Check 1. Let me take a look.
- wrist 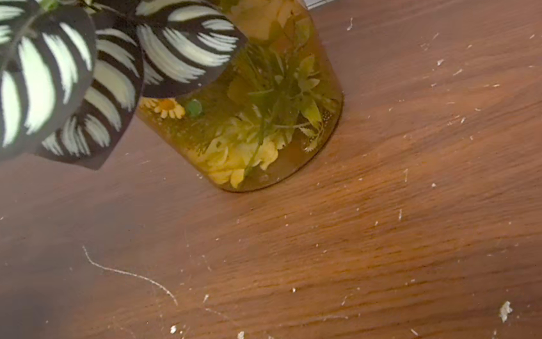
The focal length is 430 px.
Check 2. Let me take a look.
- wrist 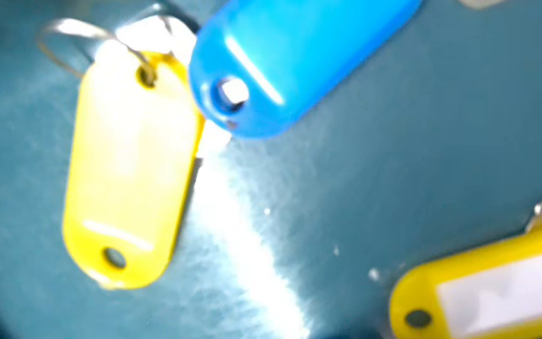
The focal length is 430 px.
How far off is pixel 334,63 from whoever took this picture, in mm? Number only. 73
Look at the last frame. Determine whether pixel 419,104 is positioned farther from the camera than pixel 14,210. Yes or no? No.
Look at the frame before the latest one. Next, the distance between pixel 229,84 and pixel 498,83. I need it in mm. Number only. 206
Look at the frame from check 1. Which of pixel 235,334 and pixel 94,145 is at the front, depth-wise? pixel 94,145
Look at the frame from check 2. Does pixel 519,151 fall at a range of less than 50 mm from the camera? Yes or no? No.
